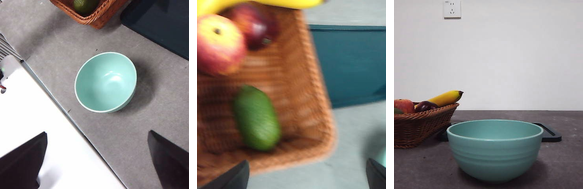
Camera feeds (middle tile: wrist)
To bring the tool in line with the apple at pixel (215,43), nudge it left.
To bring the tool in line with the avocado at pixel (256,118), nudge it left.
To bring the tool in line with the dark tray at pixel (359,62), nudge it right.
